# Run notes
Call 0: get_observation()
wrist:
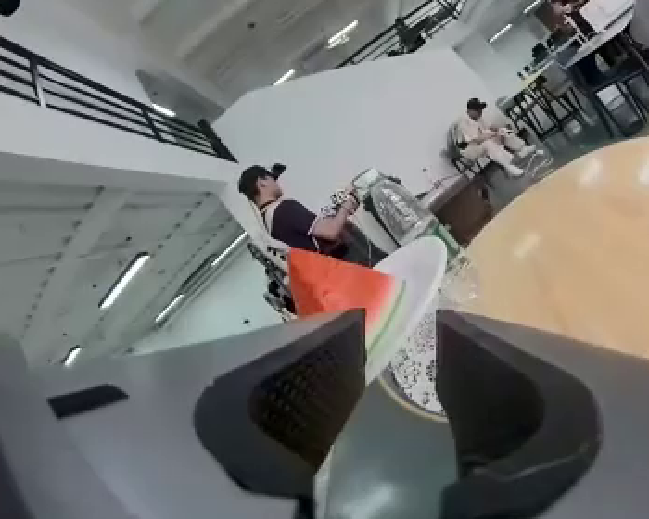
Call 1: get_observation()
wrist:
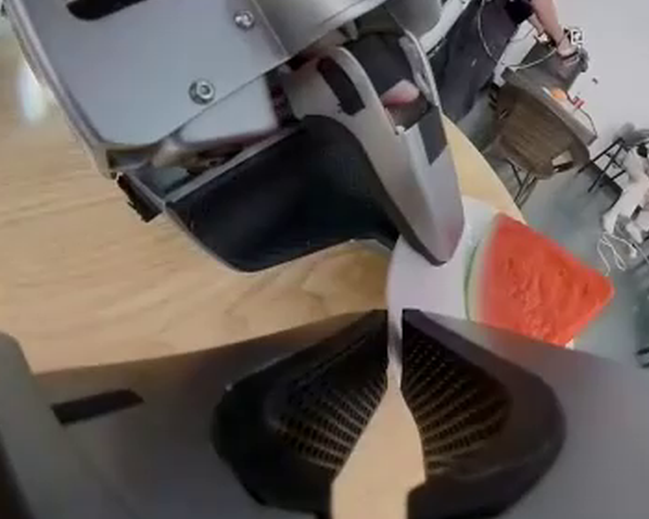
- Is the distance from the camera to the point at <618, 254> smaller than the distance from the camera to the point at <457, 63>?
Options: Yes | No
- No
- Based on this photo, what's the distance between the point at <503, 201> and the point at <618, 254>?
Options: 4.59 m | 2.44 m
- 2.44 m
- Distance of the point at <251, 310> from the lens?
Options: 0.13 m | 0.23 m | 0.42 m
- 0.13 m
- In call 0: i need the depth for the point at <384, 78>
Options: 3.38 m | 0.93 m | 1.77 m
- 3.38 m
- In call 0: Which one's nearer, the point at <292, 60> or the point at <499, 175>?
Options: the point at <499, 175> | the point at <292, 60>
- the point at <499, 175>
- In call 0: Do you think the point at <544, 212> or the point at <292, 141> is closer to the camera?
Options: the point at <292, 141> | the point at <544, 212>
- the point at <544, 212>
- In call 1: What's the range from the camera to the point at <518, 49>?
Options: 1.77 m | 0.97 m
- 1.77 m
